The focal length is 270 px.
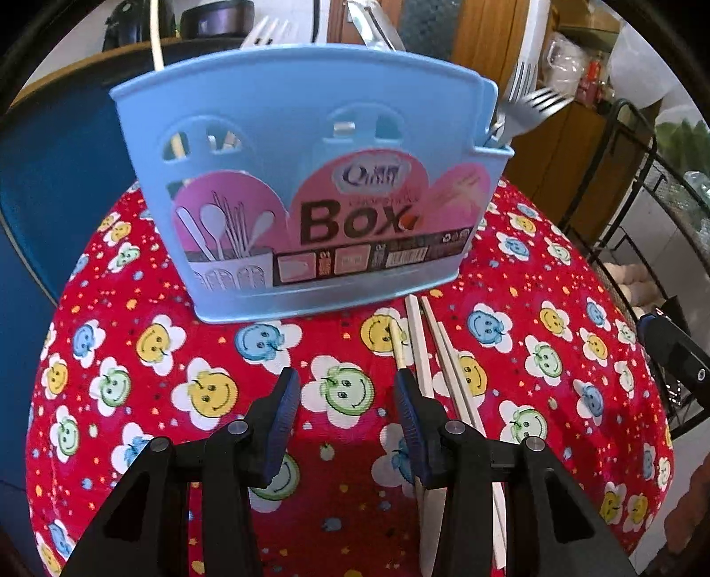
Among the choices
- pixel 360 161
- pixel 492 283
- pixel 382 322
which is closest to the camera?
pixel 360 161

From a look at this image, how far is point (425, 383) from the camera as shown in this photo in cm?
13.9

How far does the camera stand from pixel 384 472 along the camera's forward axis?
113 millimetres

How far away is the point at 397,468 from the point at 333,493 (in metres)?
0.033

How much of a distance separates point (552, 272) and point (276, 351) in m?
0.260

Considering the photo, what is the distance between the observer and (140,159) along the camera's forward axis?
0.071m

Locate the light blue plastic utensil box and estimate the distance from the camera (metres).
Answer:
(284,133), 0.080 metres

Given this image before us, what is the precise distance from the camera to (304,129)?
81 millimetres

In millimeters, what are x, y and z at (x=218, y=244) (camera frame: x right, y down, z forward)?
(-59, -27, 111)

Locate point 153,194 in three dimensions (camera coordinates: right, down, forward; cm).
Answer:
(-8.1, -4.5, 8.5)

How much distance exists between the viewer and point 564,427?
0.125 metres

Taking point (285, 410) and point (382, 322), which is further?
point (382, 322)

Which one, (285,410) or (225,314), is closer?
(285,410)

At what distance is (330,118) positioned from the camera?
8.0 cm

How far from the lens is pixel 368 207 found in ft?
0.377

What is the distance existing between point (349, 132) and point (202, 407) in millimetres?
146

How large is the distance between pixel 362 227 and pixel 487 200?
83 mm

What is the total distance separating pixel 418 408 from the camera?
8.5 centimetres
